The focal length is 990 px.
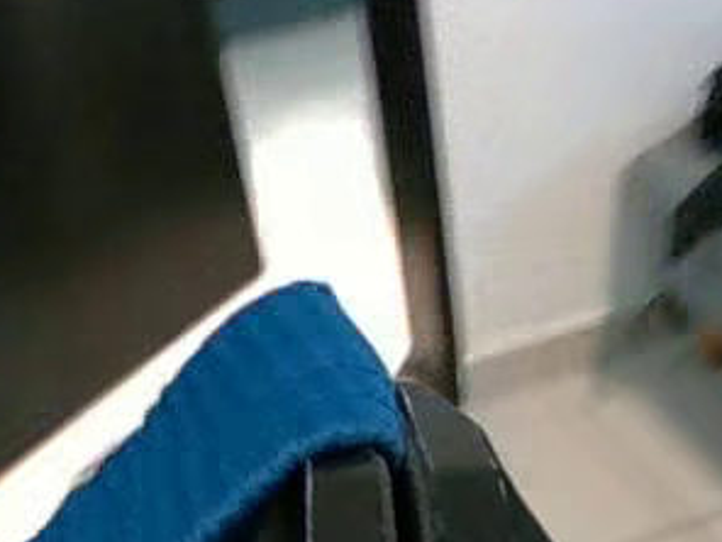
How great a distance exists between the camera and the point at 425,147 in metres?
1.172

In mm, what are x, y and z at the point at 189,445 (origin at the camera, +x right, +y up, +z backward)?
(-16, -16, -92)

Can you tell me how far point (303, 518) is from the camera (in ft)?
0.243

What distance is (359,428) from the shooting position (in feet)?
0.266

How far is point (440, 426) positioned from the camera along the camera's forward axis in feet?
0.288

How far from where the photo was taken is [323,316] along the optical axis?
10.4 centimetres

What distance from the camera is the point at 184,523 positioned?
0.083 m

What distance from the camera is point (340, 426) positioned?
0.266 ft

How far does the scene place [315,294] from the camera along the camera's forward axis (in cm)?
11.4

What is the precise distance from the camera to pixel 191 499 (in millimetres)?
85
